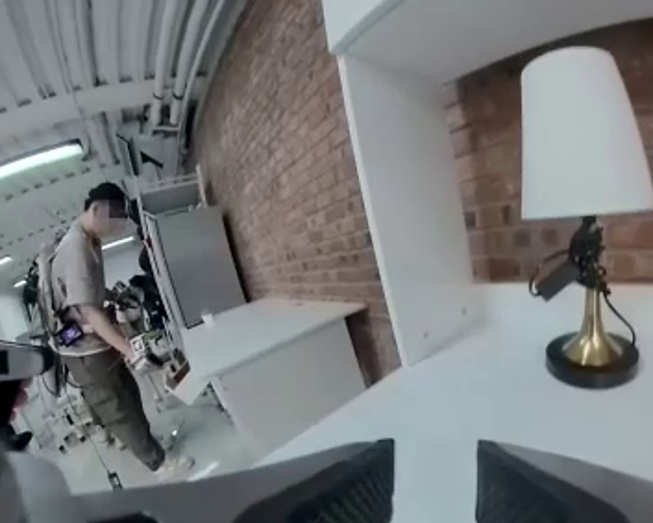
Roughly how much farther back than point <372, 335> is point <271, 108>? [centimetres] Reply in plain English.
Point <271, 108> is farther by 31.2cm.
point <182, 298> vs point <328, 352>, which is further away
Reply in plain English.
That's point <182, 298>.
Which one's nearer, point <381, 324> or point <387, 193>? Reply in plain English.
That would be point <387, 193>.
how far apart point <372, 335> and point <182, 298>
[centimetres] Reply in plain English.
It's about 169.0cm.
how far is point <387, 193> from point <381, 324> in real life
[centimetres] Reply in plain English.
About 66.7cm apart.
